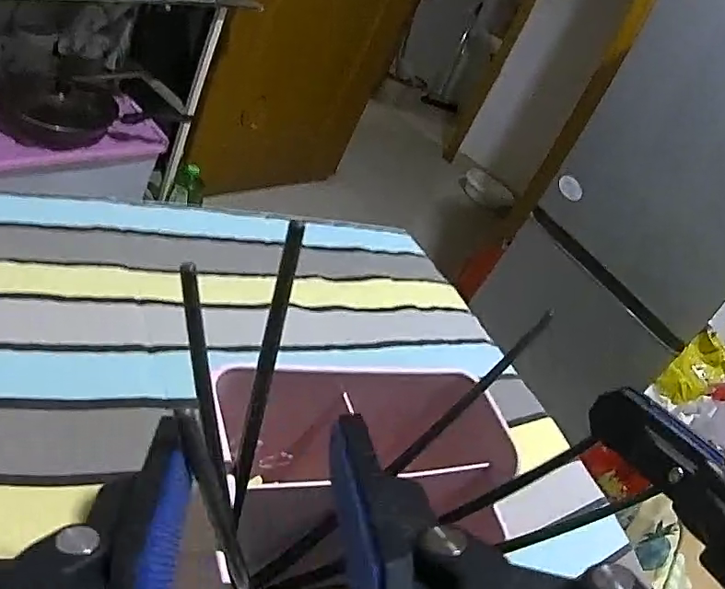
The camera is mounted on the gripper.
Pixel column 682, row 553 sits 86.9 centimeters from the camera.
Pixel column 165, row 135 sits 143.7 centimeters from the camera.
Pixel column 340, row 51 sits 183.5 centimeters from the camera.
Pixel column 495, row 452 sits 27.5 centimeters from the camera.
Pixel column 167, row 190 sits 153.4 centimeters from the camera.
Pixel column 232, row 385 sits 22.6 centimeters from the camera.
